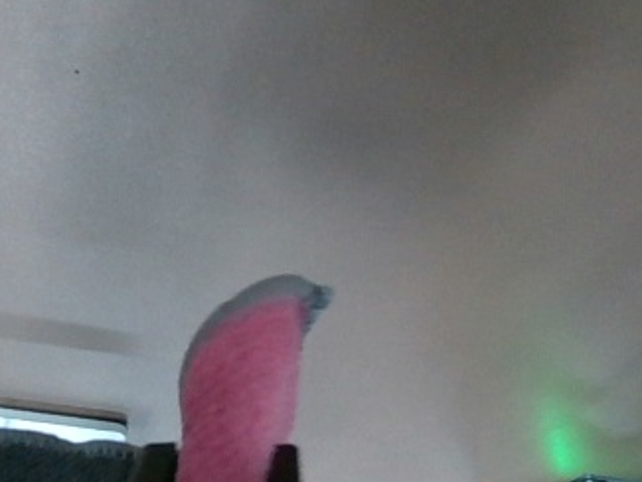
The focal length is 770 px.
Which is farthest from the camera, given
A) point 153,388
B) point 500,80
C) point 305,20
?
point 153,388

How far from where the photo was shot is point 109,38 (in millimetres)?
370

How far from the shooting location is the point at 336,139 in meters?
0.431

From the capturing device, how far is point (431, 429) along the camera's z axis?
723 millimetres

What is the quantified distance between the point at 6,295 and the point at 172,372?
0.503 ft

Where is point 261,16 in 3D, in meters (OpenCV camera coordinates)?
(-0.029, -0.109, 0.367)

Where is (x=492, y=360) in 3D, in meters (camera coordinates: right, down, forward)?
(0.138, 0.096, 0.631)

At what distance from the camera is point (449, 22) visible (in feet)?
1.237

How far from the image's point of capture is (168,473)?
0.148m

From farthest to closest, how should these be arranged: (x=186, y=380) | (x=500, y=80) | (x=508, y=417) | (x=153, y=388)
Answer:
1. (x=508, y=417)
2. (x=153, y=388)
3. (x=500, y=80)
4. (x=186, y=380)

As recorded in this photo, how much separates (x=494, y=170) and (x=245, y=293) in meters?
0.317

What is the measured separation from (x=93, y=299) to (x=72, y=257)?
0.159 feet

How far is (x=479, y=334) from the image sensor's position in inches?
23.55

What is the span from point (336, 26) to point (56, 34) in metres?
0.139

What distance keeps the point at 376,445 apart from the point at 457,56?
456 millimetres

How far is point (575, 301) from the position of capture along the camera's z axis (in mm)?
570

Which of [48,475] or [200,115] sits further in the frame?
[200,115]

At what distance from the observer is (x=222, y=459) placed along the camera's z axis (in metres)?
0.138

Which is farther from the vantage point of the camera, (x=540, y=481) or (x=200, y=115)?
(x=540, y=481)

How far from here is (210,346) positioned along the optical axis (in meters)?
0.156

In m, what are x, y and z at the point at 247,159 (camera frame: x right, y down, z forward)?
(-0.043, -0.048, 0.440)

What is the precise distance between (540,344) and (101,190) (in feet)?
1.186

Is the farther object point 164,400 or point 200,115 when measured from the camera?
point 164,400
